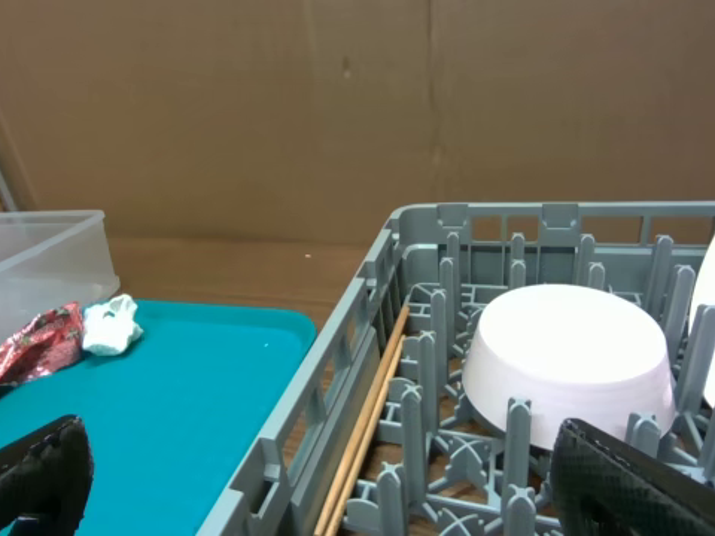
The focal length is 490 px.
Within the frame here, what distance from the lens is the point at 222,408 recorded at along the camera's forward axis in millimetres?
385

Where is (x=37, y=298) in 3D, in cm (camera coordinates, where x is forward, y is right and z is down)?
(48.3, -33.8, 3.3)

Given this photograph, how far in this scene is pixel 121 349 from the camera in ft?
1.478

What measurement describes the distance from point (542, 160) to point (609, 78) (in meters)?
0.099

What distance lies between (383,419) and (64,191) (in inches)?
30.98

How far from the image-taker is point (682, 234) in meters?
0.457

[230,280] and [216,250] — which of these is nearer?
[230,280]

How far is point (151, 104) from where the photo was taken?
0.688 meters

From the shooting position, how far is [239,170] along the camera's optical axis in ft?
2.246

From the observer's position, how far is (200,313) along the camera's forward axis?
51.2 centimetres

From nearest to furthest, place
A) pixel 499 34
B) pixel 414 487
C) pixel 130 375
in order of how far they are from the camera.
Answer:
1. pixel 414 487
2. pixel 130 375
3. pixel 499 34

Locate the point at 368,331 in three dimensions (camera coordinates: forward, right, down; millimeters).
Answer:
(355, 7, 46)

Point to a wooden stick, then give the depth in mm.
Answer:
(368, 417), 323 mm

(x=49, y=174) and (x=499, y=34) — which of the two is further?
(x=49, y=174)

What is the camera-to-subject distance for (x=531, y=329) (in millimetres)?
286

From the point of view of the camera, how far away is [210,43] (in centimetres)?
61.3

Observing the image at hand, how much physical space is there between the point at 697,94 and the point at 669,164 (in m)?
0.068

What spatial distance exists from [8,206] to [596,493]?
3.869 ft
